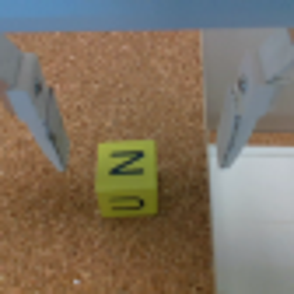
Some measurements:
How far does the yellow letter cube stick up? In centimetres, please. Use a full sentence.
The yellow letter cube rises 3.4 centimeters from the tabletop.
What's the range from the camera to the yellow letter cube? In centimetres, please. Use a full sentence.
The yellow letter cube lies at roughly 21.4 centimeters from the camera.
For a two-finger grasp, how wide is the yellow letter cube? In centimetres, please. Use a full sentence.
Side to side, the width of the yellow letter cube is about 3.4 centimeters.
